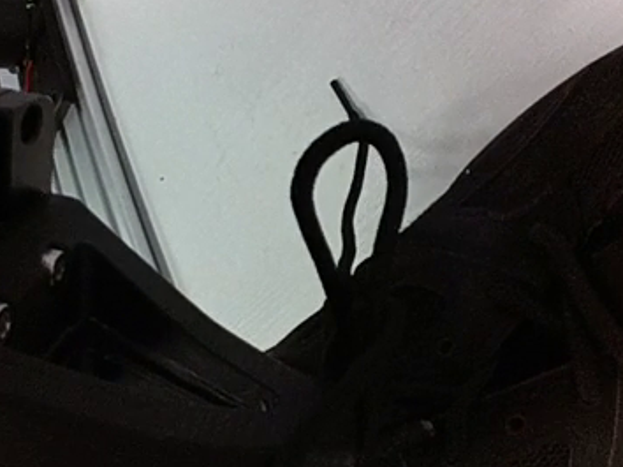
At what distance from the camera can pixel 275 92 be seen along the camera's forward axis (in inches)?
10.71

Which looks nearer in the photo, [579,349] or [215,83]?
[579,349]

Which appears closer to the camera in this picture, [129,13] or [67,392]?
[67,392]

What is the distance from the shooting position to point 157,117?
13.41 inches

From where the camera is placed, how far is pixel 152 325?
114mm

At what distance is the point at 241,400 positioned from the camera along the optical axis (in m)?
0.108

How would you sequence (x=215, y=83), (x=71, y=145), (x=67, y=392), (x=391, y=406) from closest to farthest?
(x=67, y=392)
(x=391, y=406)
(x=215, y=83)
(x=71, y=145)

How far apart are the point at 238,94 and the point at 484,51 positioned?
0.435ft

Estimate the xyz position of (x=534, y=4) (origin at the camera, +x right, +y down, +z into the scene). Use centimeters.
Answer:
(7.5, -7.5, 18.3)

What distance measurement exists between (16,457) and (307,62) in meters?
0.212

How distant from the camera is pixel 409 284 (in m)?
0.143

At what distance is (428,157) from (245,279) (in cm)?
11.7

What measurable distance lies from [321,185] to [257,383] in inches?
6.15

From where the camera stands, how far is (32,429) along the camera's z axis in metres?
0.077

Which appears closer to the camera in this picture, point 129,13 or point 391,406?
point 391,406

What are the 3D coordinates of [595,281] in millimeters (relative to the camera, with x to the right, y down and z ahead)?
(56, 10, 111)

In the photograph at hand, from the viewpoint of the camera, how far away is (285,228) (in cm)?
27.2

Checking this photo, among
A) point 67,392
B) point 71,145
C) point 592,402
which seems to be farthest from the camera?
point 71,145

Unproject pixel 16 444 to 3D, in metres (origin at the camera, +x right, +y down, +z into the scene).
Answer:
(-0.042, 0.031, 0.078)

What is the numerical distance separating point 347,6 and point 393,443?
7.13 inches

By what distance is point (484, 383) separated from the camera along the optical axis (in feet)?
0.391

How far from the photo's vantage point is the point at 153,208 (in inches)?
13.68

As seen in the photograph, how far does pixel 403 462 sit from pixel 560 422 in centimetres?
3.3
